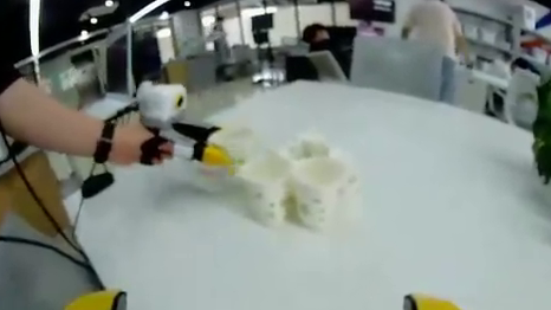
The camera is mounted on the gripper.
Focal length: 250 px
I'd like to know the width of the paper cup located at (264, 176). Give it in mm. About 66 millimetres, judging by the image.
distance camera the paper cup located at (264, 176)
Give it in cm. Looks like 34.8 centimetres.
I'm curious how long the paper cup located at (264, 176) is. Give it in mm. That's around 102 millimetres.
